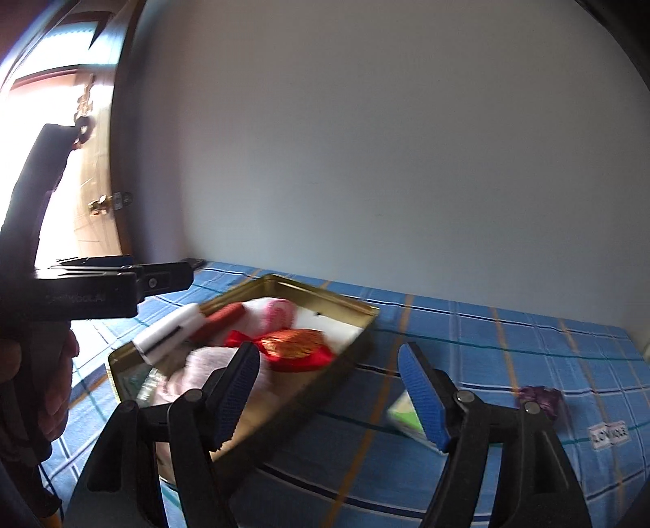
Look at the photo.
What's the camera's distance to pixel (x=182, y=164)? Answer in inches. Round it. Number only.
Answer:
21
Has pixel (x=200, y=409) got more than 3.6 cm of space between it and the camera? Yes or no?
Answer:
Yes.
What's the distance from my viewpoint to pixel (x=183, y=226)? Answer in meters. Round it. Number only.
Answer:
0.61
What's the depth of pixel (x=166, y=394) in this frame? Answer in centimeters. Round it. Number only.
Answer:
18
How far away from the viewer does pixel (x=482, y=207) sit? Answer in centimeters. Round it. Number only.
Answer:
34
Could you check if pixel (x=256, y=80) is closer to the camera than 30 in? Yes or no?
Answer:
Yes.
